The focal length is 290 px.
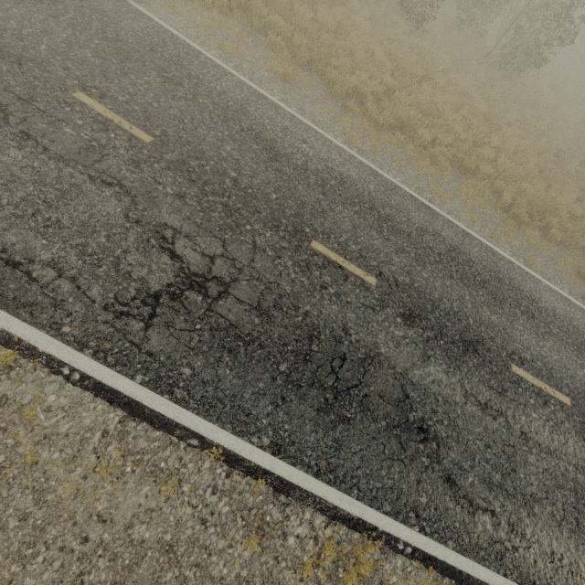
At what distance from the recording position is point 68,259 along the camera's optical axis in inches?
159

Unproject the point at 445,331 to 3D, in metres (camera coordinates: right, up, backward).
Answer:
(3.11, -0.79, -5.94)

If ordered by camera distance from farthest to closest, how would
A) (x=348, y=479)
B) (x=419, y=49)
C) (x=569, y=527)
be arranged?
(x=419, y=49) > (x=569, y=527) > (x=348, y=479)

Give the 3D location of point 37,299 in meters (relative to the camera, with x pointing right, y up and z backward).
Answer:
(-3.26, -0.09, -3.74)

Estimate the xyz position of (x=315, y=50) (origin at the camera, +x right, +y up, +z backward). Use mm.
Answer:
(699, 7252, -8773)

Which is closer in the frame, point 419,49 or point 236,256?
point 236,256

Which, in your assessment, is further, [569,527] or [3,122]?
[569,527]

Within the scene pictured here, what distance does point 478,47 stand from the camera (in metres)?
16.4

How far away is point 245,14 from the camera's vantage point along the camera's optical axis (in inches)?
357

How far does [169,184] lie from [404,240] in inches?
199

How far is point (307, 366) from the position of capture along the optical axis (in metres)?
4.60

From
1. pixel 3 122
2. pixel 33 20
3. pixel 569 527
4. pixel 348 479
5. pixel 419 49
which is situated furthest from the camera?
pixel 419 49

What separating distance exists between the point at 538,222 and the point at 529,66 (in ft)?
36.2

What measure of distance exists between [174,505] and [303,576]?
6.08 feet

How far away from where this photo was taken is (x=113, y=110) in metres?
5.34

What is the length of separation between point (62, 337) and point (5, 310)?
725mm

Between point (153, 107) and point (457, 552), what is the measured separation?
9.15m

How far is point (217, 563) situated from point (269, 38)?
11982mm

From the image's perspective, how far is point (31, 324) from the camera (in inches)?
142

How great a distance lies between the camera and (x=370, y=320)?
539cm

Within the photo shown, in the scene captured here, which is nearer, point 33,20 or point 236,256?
point 236,256

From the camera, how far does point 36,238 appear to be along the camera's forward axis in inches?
158

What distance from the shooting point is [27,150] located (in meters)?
4.45
